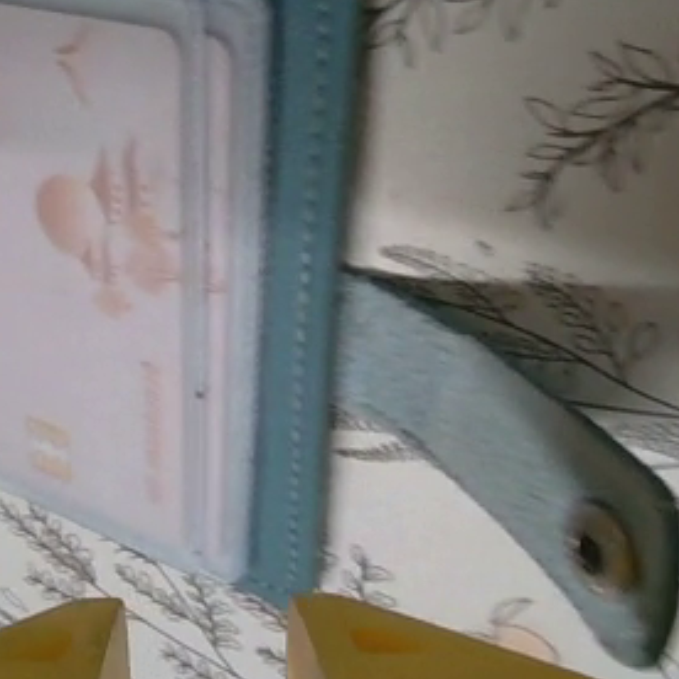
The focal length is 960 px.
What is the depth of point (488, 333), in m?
0.122
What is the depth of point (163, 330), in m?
0.138
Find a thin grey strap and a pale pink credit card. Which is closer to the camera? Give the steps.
Thin grey strap: pixel (586, 508), depth ~ 10.7 cm
Pale pink credit card: pixel (33, 124), depth ~ 13.4 cm
Depths: 10.7 < 13.4
Answer: thin grey strap
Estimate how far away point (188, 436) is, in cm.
14.6
